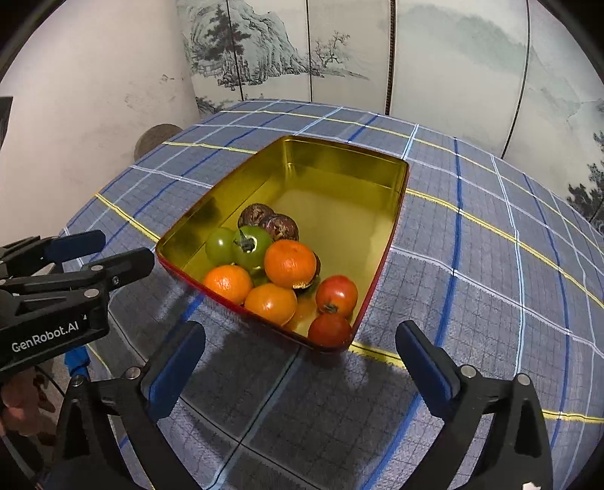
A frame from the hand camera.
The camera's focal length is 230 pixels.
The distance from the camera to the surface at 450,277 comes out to 19 centimetres.
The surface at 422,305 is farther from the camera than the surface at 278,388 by 3 centimetres.
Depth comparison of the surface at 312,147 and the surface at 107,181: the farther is the surface at 107,181.
